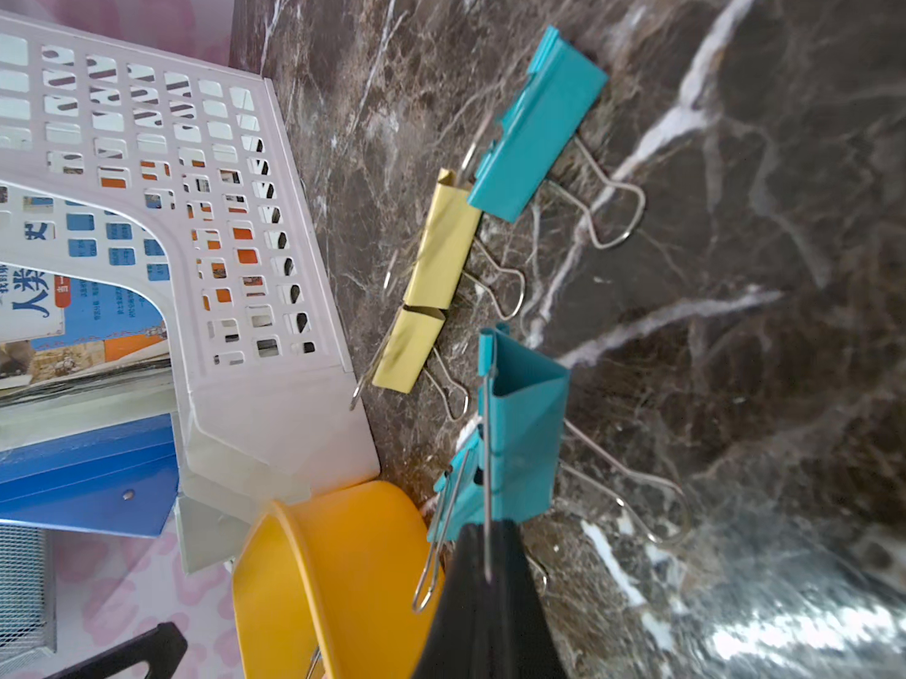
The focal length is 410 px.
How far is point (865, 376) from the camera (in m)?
0.09
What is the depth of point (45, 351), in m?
0.28
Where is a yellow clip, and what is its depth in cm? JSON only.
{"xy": [451, 225], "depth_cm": 16.1}
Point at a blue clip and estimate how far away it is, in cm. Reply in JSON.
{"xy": [565, 82], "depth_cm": 11.6}
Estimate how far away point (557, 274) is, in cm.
14.1
